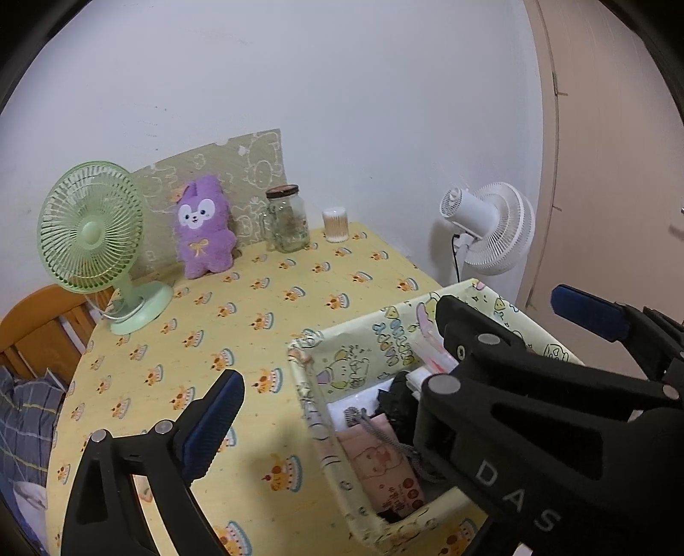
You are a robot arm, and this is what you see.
* **lens-to-point at <148, 286> distance:** 0.470 metres.
* **true distance the point at <148, 286> to the point at <322, 248>:** 0.412 metres.
* **line length the point at <434, 278> to the point at <355, 291>:** 0.607 metres.
* **the point at <434, 278> depth value:** 0.932 metres.
* **farther from viewpoint the point at <322, 248> vs the point at <442, 291>:** The point at <322, 248>.
* **the point at <419, 461> to the point at <131, 393> straight line:** 0.371 metres.
* **depth of the point at <131, 393>:** 0.263 metres.
* **lens-to-point at <419, 461> distance:** 0.157 metres.
